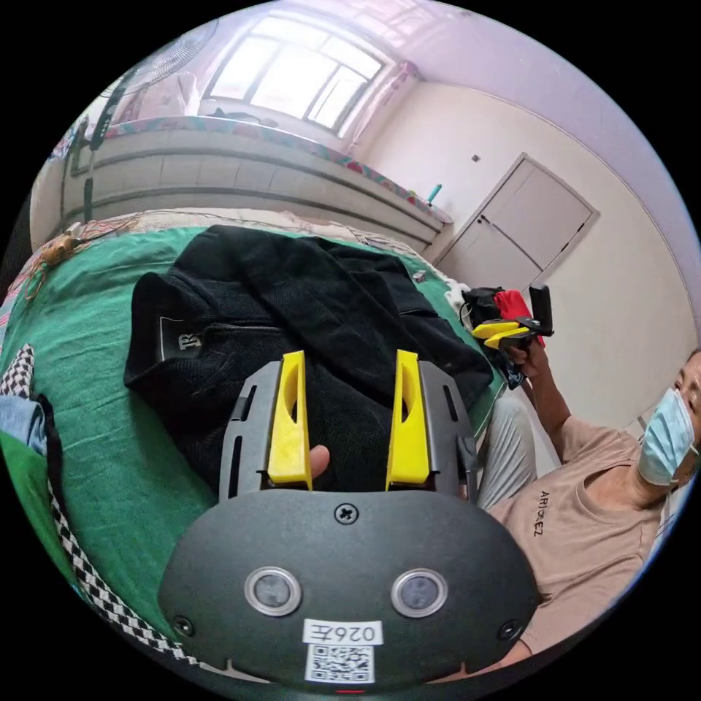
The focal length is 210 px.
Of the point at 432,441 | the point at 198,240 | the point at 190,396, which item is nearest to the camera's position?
the point at 432,441

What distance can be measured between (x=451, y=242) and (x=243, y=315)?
267.1 cm

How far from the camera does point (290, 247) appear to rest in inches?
16.31

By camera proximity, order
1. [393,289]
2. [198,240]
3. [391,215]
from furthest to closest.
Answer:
[391,215] → [393,289] → [198,240]

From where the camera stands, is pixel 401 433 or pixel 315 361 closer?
pixel 401 433

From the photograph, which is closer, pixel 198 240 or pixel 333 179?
pixel 198 240

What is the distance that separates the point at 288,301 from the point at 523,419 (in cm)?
69.5

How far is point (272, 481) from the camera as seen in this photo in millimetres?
62

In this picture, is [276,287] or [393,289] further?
[393,289]

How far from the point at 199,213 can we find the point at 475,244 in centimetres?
257.4

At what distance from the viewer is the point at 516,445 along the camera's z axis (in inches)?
17.16

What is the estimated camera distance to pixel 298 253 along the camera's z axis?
1.392 feet

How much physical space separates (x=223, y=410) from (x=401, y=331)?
0.371m

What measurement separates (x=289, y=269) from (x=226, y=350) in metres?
0.249

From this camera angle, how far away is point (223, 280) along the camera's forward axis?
30.6cm

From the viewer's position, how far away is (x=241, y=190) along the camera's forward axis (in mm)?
860

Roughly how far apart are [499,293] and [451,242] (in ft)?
6.327

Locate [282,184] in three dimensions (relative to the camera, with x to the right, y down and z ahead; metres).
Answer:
(-0.447, -1.081, 0.964)

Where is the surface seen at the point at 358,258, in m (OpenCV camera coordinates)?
(0.016, -0.312, 0.606)

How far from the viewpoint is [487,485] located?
428 millimetres

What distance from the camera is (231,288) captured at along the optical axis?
305 millimetres

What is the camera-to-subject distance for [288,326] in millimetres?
318

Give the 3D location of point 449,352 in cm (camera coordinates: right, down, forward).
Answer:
(24.8, -1.4, 50.0)
